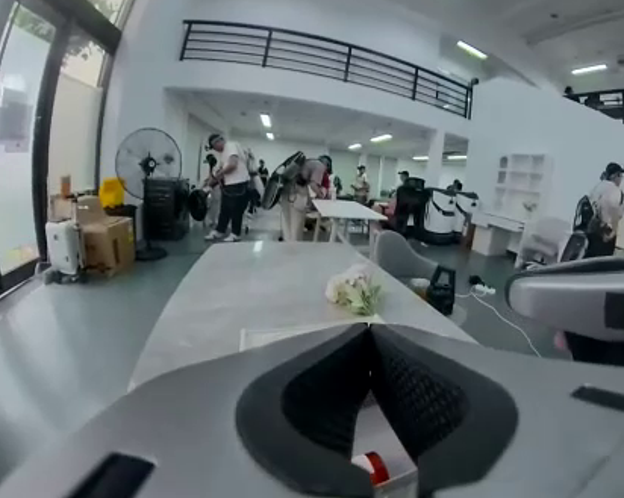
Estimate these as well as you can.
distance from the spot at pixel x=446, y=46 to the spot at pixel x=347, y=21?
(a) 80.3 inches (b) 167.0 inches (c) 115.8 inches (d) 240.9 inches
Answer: c
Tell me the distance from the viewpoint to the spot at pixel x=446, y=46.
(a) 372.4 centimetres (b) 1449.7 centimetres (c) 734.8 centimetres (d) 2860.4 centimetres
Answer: a
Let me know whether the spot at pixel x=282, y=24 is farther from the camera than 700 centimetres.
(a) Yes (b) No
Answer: b
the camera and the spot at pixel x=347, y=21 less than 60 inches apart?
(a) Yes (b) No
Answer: b
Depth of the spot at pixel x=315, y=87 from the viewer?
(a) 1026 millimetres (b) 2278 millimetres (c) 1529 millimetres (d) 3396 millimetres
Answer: d
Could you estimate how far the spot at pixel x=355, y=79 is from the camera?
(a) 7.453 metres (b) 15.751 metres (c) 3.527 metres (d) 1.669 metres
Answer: c
